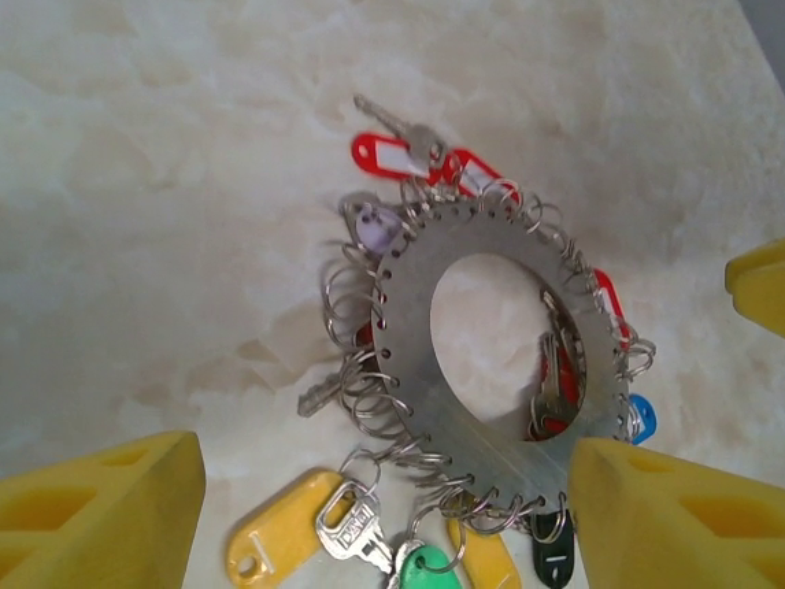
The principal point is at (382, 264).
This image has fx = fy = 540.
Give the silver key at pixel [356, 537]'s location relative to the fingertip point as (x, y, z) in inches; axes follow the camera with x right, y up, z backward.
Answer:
[-0.4, -2.5, -3.9]
